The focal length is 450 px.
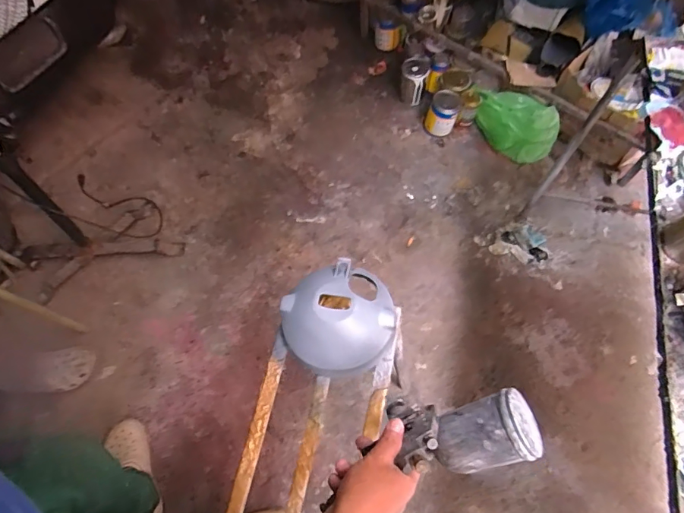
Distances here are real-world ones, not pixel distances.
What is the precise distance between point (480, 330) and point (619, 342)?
0.398 m

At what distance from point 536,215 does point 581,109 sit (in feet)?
1.201

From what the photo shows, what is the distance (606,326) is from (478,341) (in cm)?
37.7

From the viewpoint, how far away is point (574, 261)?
1428mm

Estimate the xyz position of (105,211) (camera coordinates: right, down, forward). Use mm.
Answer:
(-802, -150, 1542)

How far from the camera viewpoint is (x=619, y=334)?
1304 millimetres

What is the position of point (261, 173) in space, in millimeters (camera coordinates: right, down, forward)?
(-280, -287, 1589)

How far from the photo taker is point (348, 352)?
0.700 m

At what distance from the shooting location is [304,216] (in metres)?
1.519

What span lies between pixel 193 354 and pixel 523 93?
1373 mm

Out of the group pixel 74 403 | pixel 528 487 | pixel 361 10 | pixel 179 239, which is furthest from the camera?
pixel 361 10

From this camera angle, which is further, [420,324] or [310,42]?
[310,42]

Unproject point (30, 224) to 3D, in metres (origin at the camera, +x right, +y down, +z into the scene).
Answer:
(-1.022, -0.103, 1.495)

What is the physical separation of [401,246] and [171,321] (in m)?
0.764

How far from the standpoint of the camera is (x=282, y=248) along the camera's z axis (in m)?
1.468

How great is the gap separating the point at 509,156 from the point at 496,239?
356 millimetres

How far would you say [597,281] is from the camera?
1.399 metres

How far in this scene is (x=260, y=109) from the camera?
5.619ft

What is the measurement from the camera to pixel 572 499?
113.1cm

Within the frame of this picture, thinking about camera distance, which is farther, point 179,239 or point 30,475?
point 179,239

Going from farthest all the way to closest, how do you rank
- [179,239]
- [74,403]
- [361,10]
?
[361,10] > [179,239] > [74,403]

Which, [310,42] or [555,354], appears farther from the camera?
[310,42]

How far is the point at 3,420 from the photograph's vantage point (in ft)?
3.948
